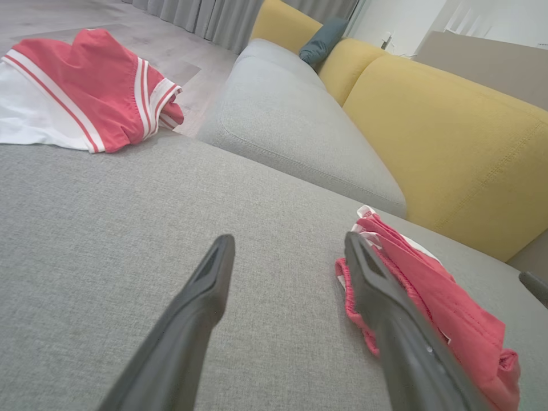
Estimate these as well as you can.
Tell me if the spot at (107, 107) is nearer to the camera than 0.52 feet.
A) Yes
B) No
B
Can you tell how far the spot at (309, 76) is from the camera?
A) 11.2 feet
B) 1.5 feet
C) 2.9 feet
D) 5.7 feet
D
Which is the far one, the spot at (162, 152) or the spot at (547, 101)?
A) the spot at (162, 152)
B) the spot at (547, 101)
B
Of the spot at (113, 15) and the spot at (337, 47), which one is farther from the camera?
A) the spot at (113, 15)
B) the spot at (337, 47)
A
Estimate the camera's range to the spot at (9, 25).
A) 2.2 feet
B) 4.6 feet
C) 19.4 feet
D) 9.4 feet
B
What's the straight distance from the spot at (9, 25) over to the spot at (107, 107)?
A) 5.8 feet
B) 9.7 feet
A
